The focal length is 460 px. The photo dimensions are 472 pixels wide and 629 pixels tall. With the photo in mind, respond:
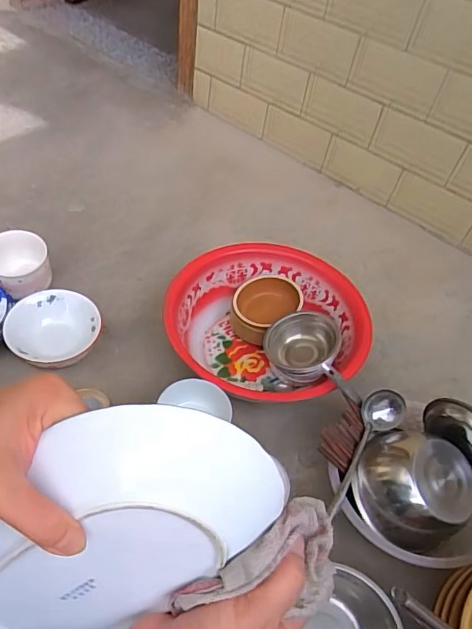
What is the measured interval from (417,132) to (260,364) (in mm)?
697

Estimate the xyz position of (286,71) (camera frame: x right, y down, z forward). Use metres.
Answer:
(0.116, -0.598, 1.372)

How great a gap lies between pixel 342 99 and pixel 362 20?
15.4cm

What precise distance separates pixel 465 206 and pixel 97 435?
119.1 cm

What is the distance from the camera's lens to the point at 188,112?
157.5cm

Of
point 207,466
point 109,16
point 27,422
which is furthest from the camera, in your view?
point 109,16

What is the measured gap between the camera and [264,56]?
1404mm

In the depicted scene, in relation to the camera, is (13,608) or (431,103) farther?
(431,103)

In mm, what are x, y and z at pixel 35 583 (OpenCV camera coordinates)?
(-127, 170, 255)

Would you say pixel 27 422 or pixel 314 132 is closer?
pixel 27 422

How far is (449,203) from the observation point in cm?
124.9

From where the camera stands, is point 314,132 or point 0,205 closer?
point 0,205

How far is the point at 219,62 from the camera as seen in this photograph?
147.7cm

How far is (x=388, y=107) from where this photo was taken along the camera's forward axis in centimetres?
126.3

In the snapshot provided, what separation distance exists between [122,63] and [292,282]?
3.962 ft

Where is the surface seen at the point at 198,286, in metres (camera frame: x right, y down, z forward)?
(-0.080, -0.047, 0.961)

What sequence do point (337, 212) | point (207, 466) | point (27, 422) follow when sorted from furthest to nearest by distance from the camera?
point (337, 212) → point (207, 466) → point (27, 422)

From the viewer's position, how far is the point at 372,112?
1.291 metres

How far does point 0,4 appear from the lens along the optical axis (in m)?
1.924

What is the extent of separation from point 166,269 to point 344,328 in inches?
16.89

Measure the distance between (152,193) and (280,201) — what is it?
0.328 m

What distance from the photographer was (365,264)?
114.7 cm

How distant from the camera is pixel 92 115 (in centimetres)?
147.9
